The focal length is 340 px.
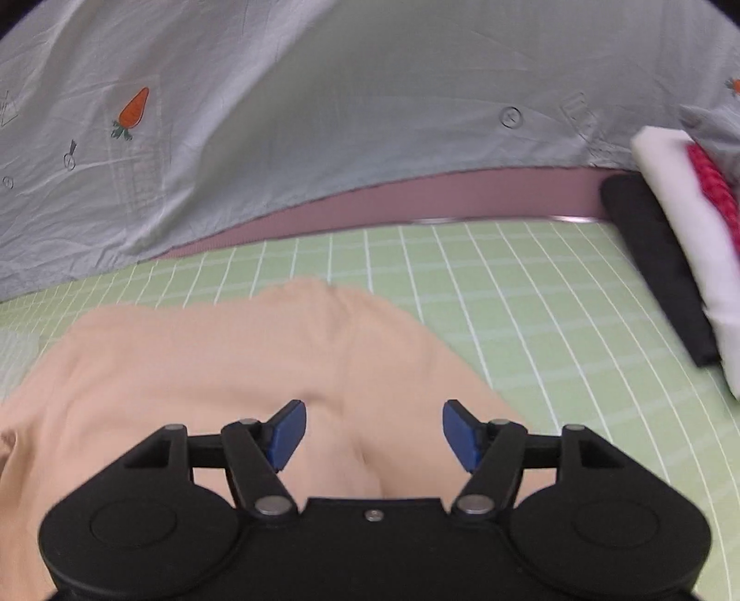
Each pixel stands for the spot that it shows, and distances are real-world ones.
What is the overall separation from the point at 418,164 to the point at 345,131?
0.090 m

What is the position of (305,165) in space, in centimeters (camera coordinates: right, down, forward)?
(-8.0, -17.1, 34.6)

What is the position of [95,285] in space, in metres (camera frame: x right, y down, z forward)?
(-0.390, -0.049, 0.352)

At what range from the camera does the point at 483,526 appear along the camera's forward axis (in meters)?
0.050

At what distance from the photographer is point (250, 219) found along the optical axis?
368 mm

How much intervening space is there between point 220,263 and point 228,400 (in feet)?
0.612

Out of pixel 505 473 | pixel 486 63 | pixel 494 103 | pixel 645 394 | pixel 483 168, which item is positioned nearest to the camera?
pixel 505 473

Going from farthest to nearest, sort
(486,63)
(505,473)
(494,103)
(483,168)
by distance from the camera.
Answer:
(483,168) > (494,103) > (486,63) > (505,473)

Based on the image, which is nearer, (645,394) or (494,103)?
(645,394)

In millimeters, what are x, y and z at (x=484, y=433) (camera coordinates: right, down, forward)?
(30, 32, 91)

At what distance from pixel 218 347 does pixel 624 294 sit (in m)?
0.385

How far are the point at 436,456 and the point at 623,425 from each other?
0.138 m

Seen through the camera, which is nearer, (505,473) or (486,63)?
(505,473)

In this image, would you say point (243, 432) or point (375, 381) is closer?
point (243, 432)

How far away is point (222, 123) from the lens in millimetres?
284

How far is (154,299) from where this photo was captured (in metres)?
0.317

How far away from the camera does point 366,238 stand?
36.5 centimetres

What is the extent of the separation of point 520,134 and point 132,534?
1.467 ft

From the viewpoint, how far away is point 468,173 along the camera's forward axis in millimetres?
364

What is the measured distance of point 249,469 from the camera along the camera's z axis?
66mm

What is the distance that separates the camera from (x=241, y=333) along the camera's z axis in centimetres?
27.4

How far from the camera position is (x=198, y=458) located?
0.258 feet

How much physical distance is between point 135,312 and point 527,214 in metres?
0.473
